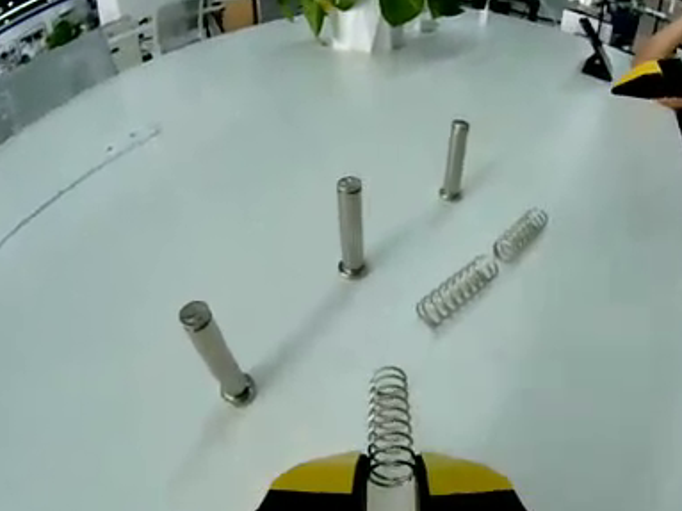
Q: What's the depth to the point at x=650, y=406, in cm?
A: about 13.0 centimetres
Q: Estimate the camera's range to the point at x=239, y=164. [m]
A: about 0.314 metres
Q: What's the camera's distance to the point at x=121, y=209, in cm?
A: about 28.4 centimetres
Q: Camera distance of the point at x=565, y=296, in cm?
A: about 18.7 centimetres
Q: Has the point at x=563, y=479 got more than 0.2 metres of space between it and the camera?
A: no
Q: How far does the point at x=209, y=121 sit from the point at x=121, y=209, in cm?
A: about 16.6 centimetres
